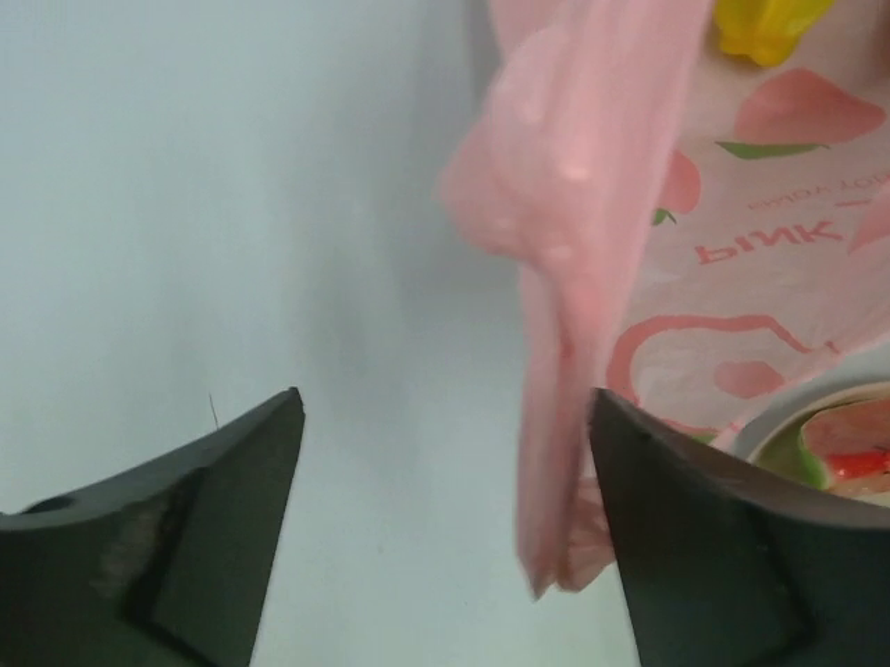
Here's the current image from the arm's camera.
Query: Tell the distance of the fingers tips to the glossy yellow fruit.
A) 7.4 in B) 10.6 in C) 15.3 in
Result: B
